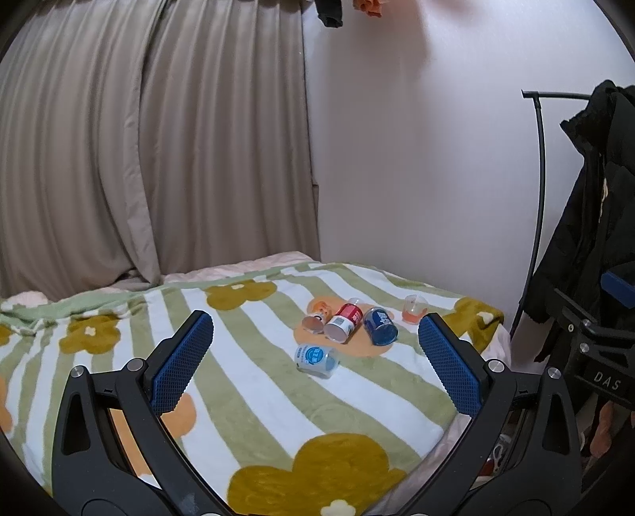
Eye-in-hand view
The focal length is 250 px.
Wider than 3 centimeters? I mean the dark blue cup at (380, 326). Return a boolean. True
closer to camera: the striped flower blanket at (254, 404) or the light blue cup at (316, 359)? The striped flower blanket
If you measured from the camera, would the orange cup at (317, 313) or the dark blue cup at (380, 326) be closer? The dark blue cup
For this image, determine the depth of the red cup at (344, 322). Around 55.3 centimeters
